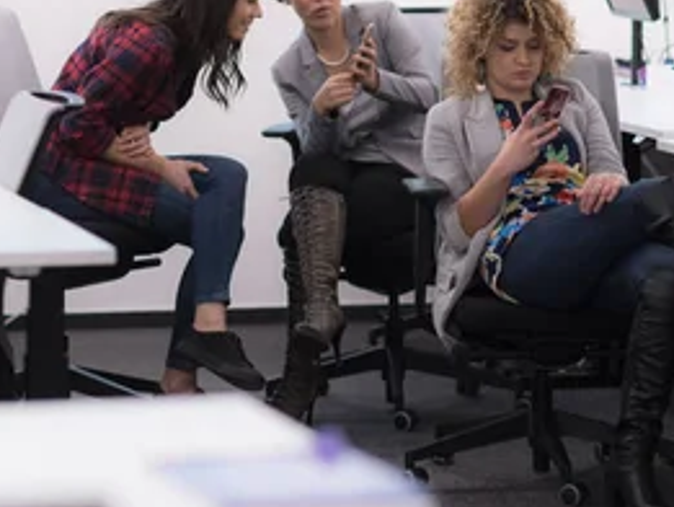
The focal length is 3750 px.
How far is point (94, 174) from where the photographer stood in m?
8.64

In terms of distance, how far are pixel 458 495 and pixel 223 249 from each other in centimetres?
93

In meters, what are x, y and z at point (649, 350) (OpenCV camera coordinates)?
(0.62, 0.19, 7.44)

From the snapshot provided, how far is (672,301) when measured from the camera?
743 centimetres

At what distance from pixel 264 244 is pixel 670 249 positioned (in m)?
4.14

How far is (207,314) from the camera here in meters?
8.49

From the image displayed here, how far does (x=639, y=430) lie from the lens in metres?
7.49

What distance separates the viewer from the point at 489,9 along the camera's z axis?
7.94 m

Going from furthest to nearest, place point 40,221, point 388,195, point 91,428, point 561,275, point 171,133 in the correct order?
point 171,133
point 388,195
point 561,275
point 40,221
point 91,428

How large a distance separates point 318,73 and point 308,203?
0.41 metres

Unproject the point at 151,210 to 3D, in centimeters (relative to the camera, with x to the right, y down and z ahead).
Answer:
(-43, -10, 861)

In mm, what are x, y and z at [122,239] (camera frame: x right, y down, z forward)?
(-492, -33, 8605)

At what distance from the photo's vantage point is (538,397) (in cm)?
806

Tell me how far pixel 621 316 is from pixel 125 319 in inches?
165

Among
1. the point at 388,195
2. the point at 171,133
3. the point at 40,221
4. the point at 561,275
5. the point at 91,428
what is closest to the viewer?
the point at 91,428

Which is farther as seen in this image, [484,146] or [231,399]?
[484,146]

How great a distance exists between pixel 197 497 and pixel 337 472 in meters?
0.13

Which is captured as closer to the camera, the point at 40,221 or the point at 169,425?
the point at 169,425

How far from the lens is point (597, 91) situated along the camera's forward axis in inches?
335

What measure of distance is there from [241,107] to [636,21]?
52.4 inches

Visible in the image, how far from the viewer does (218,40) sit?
8.82 meters

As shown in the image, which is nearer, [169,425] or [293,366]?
[169,425]

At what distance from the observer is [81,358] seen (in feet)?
35.1
